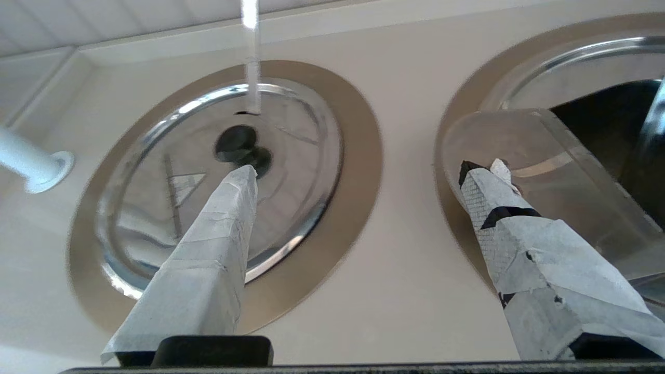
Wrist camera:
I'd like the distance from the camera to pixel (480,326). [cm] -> 20.4 cm, roughly.
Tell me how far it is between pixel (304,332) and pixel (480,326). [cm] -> I get 11.4 cm.
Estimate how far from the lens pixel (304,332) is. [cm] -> About 22.9 cm from the camera.
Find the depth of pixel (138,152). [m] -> Pixel (138,152) sits about 0.381 m away.
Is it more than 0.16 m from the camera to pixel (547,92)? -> yep
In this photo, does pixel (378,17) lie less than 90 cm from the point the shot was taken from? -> yep
